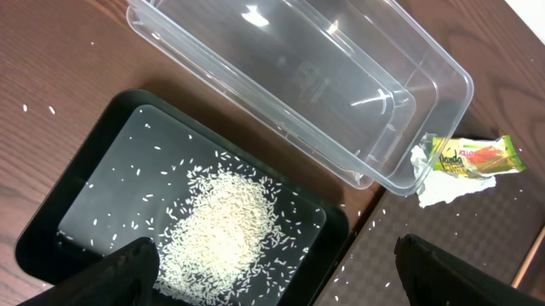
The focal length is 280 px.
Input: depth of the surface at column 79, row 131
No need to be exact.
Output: 270 millimetres
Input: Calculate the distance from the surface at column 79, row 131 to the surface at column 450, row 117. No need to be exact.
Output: 360 millimetres
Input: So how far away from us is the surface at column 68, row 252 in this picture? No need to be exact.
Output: 270 millimetres
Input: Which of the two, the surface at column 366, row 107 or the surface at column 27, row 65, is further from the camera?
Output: The surface at column 366, row 107
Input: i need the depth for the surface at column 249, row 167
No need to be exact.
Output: 309 millimetres
